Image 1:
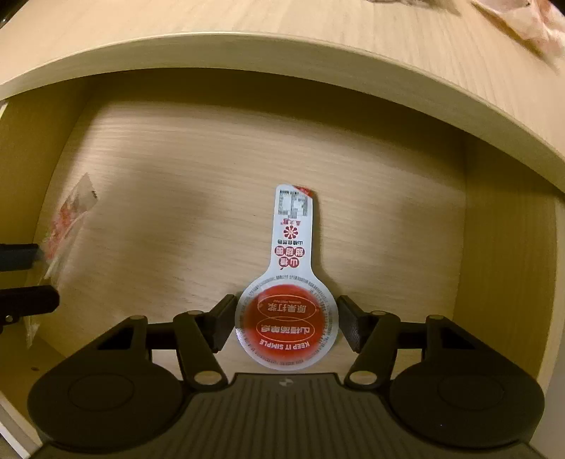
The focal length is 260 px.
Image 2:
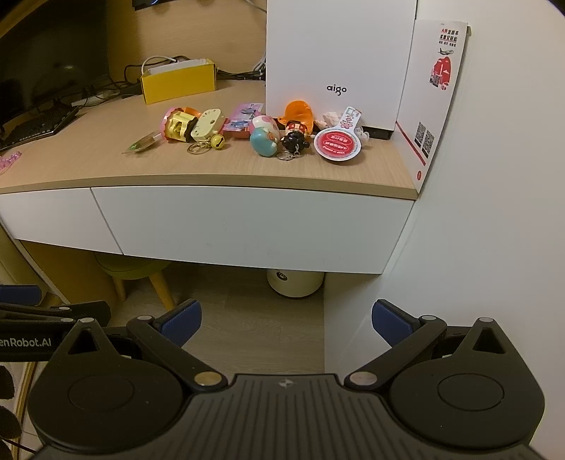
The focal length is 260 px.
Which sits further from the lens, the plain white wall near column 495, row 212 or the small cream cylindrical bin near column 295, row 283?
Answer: small cream cylindrical bin
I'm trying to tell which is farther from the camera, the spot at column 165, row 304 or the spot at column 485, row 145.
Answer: spot at column 165, row 304
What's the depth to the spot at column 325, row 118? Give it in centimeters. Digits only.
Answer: 32.9
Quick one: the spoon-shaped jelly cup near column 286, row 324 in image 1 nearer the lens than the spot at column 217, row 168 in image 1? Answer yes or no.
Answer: Yes.
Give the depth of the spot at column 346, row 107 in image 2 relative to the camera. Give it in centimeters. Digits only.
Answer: 33.4
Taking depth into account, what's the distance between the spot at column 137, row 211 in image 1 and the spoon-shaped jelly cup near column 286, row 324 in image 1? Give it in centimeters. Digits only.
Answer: 12.0
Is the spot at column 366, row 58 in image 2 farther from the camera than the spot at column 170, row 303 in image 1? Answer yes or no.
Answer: Yes.
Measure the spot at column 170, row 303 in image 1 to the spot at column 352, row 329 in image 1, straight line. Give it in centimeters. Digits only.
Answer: 10.8
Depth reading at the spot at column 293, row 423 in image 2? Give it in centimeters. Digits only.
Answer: 4.3
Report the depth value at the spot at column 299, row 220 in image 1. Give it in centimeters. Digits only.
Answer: 13.9
